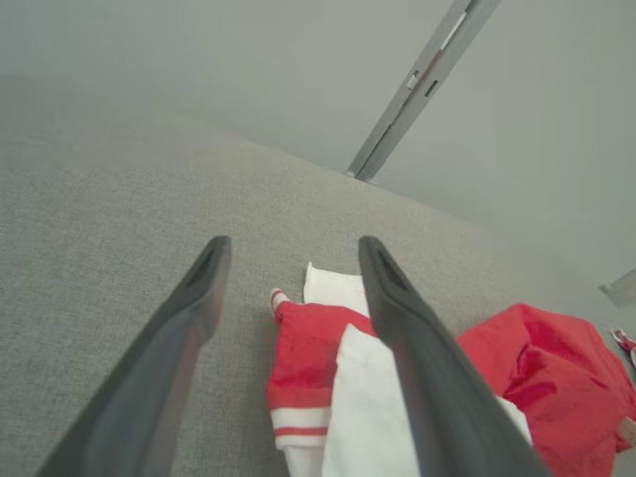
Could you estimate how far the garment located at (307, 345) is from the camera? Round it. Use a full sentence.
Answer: The distance between the camera and the garment located at (307, 345) comes out to 18cm.
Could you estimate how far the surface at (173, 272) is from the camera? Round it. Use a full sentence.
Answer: The distance between the camera and the surface at (173, 272) comes out to 22cm.
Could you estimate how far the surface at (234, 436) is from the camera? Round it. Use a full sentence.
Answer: The distance between the camera and the surface at (234, 436) comes out to 18cm.
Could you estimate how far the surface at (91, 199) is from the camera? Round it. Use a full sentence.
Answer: The distance between the camera and the surface at (91, 199) comes out to 23cm.
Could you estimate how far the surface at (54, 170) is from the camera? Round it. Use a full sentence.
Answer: The distance between the camera and the surface at (54, 170) comes out to 23cm.
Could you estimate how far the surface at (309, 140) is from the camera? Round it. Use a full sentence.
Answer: The distance between the camera and the surface at (309, 140) comes out to 75cm.
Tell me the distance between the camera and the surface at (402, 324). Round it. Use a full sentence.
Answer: The z-distance from the camera to the surface at (402, 324) is 8cm.
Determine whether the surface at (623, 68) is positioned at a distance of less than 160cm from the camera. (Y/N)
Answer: Y.
